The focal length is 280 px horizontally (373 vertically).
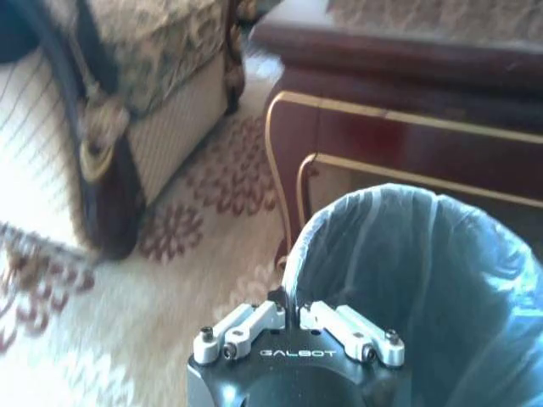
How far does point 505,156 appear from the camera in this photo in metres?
0.47

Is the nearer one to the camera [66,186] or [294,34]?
[294,34]

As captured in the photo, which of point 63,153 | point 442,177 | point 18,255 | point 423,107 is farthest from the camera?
point 18,255

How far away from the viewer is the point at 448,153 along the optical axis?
49.9 cm

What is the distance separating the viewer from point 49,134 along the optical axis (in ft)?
1.98

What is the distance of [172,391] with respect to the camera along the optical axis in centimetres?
58.5

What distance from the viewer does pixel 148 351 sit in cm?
63.8

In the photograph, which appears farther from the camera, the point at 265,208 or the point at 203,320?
the point at 265,208

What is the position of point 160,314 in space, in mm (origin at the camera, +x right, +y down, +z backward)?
(-291, 210, -701)

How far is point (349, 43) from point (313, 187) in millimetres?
269

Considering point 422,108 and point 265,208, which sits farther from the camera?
point 265,208

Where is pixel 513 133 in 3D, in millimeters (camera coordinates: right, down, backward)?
(391, -87, -449)

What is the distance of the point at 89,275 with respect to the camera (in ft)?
2.54

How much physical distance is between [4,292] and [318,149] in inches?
34.35

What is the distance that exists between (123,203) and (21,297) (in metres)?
0.32

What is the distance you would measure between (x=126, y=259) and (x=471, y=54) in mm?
882

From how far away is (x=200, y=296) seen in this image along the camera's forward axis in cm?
73.9

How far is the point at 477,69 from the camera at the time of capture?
0.41 m

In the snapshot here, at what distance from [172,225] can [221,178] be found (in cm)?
24.4

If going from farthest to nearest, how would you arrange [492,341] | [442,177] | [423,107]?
[442,177], [423,107], [492,341]

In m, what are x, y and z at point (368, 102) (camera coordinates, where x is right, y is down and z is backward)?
(0.172, -0.141, -0.506)

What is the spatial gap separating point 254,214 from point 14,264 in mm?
704

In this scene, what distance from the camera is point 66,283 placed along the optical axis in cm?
75.6
